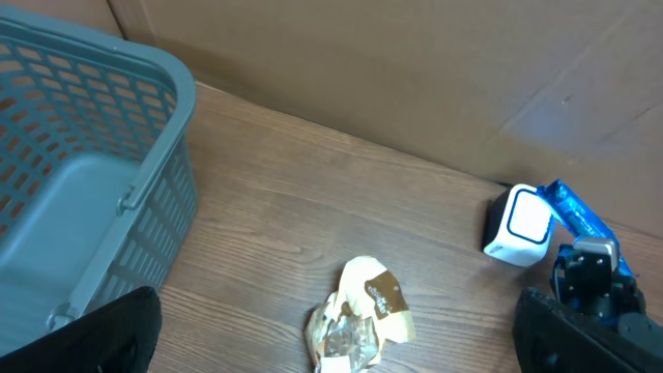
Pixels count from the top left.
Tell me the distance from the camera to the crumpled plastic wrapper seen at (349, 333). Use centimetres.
48.5cm
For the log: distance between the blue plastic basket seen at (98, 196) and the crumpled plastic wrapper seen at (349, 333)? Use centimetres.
46.8cm
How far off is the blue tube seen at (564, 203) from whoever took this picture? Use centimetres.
49.7cm
